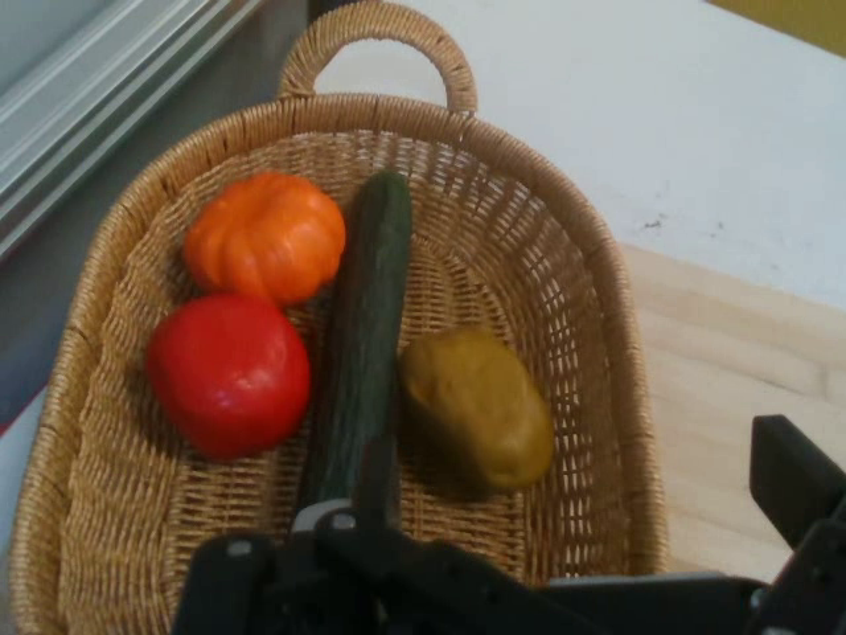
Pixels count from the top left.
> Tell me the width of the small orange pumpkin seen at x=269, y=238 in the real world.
About 8 cm, judging by the image.
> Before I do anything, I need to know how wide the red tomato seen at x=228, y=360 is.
My estimate is 7 cm.
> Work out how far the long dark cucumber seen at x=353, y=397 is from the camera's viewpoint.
It's roughly 38 cm from the lens.
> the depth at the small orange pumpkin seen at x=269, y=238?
Around 39 cm.
